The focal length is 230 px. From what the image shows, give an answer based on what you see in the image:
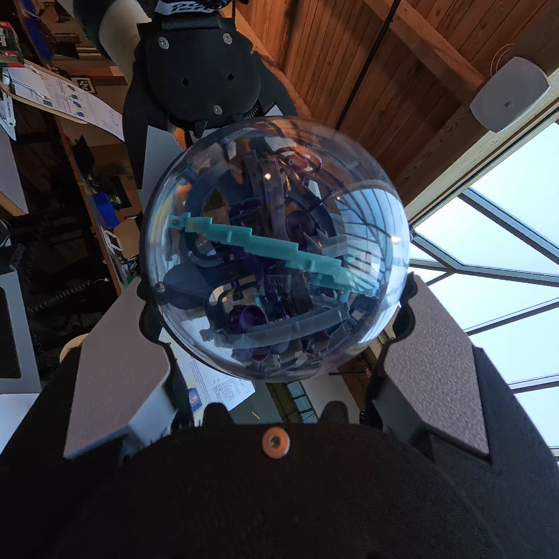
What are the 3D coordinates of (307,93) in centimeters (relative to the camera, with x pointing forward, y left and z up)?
(301.6, -36.5, 239.4)

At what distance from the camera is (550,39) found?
3.320ft

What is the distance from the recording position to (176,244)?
11.9 centimetres

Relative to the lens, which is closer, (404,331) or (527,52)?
(404,331)

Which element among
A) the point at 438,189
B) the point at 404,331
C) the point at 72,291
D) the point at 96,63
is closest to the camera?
the point at 404,331

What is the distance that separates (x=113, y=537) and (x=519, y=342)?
4.449 meters

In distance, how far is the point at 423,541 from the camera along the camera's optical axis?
0.125 ft

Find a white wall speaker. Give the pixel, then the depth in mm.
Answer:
(511, 93), 1126 mm

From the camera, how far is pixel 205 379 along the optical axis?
0.642 m

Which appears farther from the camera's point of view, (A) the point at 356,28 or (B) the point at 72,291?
(A) the point at 356,28

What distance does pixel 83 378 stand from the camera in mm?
68

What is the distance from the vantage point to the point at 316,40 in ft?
8.658

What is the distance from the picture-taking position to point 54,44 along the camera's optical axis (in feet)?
9.815

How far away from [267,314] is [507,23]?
2.523m

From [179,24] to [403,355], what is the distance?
21.3cm

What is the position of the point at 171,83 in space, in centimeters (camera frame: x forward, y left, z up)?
(14.6, 6.7, 12.2)

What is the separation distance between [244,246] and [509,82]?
1.769 metres

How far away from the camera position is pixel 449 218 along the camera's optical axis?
292.1cm
